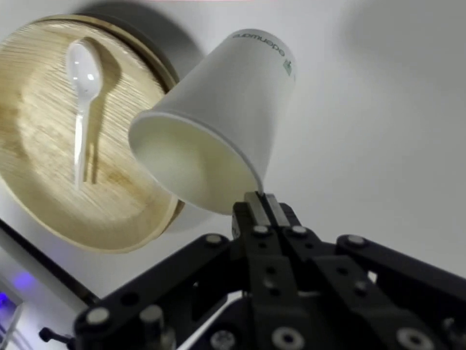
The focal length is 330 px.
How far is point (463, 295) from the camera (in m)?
0.090
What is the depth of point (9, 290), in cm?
57.5
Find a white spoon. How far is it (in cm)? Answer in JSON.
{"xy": [85, 73], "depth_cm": 32.0}
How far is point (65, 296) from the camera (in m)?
0.534
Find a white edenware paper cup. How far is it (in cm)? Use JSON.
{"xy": [246, 87], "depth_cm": 17.0}
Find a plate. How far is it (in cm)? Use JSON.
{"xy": [34, 156], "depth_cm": 39.5}
